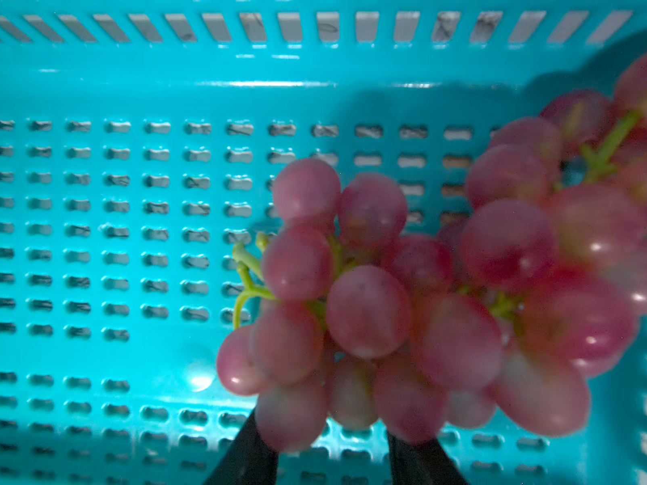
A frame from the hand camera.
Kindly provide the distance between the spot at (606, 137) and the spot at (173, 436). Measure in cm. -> approx 17.7 centimeters
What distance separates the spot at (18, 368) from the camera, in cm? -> About 11.3 centimeters.
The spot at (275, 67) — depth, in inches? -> The camera is 4.0 inches from the spot at (275, 67).
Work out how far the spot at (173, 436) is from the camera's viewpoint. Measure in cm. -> 10.9 centimeters.
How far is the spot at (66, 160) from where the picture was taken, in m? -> 0.110 meters, roughly.
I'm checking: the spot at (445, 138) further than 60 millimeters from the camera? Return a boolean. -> True
